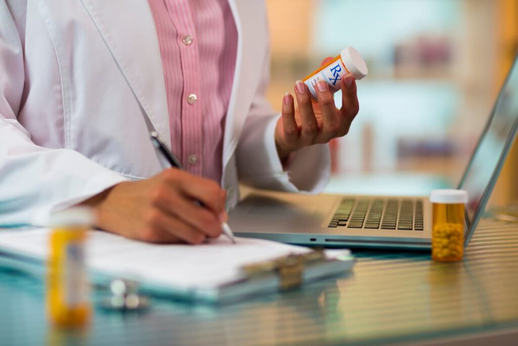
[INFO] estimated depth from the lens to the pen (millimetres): 894
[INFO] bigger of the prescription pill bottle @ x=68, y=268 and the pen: pen
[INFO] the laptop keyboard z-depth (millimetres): 1115
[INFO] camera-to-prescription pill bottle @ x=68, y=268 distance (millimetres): 674
